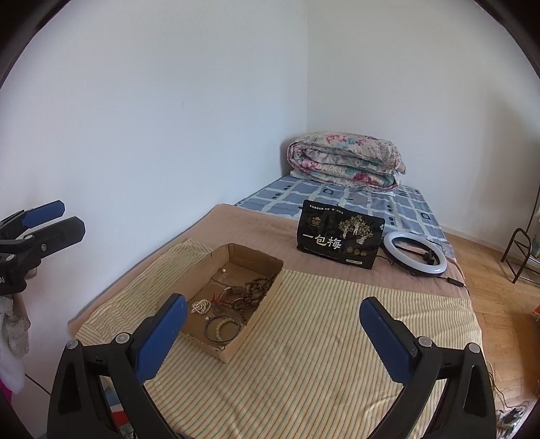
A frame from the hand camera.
**Question:** Looking at the black snack bag, how wide is it? No need to be exact. Tell me briefly.
**Answer:** Width-wise, the black snack bag comes in at 6 in.

